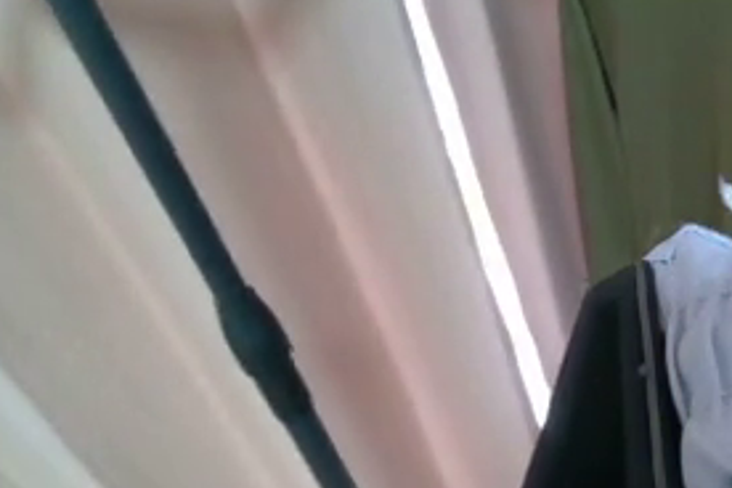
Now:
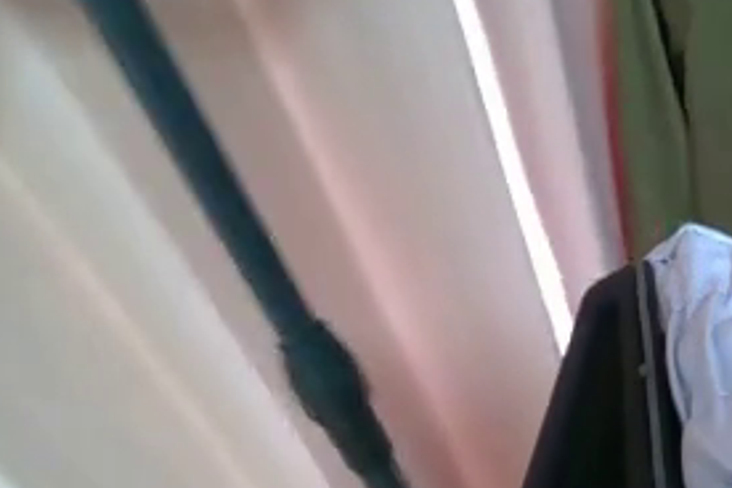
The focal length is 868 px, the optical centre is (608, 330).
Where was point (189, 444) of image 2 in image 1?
[178, 385]
